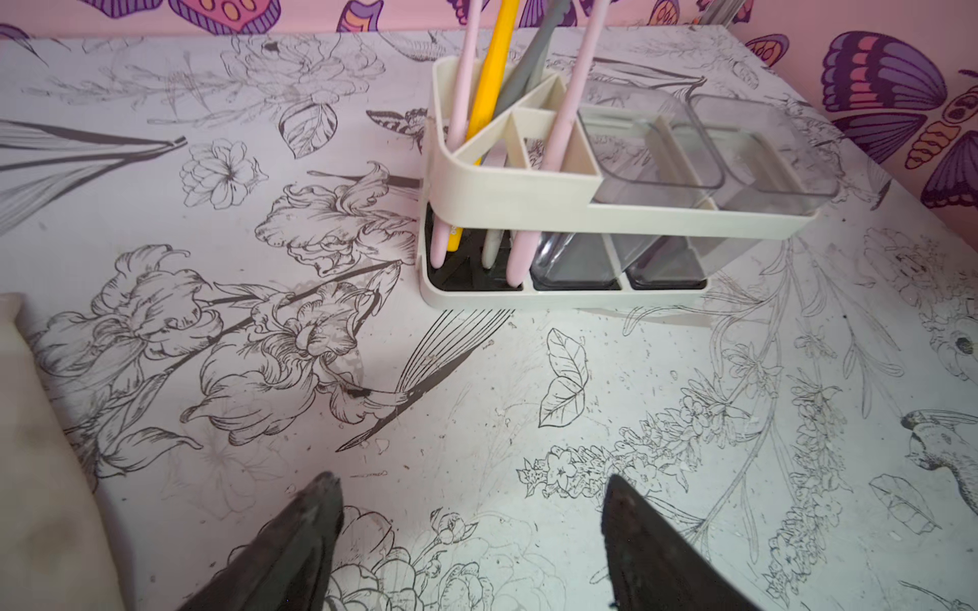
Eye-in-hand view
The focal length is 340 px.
Which way, and how far, should the hand shift sideways to be centered on the toothbrush holder at x=508, y=184? Use a full sentence. Compared with the fingertips, the toothbrush holder at x=508, y=184 sits off to the side by 0.6 in to the right.
what's the forward distance to the toothbrush holder at x=508, y=184 from the fingertips along the approach axis
Use a full sentence. The remaining forward travel before the fingers are even with the toothbrush holder at x=508, y=184 is 3.5 in.
